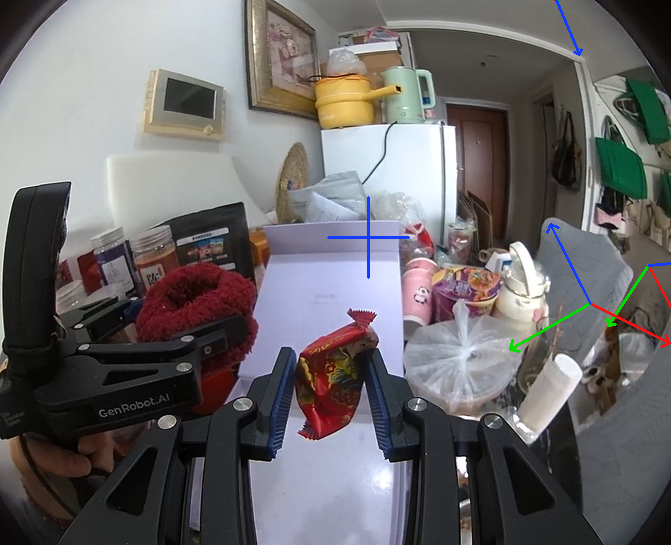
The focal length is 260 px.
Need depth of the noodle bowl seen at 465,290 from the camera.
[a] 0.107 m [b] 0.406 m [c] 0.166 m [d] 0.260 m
[b] 0.406 m
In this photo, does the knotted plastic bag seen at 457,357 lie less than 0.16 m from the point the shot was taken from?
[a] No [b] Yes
[a] No
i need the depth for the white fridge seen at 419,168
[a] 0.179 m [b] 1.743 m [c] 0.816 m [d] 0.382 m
[c] 0.816 m
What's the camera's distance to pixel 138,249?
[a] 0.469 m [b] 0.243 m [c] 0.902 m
[b] 0.243 m
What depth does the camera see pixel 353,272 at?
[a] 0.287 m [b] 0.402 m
[b] 0.402 m
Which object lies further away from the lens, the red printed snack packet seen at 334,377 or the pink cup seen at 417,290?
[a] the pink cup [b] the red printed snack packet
[a] the pink cup
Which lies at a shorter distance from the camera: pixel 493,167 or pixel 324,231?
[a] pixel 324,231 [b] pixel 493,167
[a] pixel 324,231
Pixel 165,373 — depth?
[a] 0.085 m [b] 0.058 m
[a] 0.085 m
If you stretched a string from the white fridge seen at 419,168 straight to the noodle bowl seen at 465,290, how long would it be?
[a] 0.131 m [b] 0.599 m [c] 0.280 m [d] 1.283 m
[b] 0.599 m
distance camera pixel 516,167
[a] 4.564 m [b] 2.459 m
[b] 2.459 m
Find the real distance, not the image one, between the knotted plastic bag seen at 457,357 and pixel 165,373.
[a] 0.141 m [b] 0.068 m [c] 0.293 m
[c] 0.293 m
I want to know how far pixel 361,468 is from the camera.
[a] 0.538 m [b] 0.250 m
[b] 0.250 m
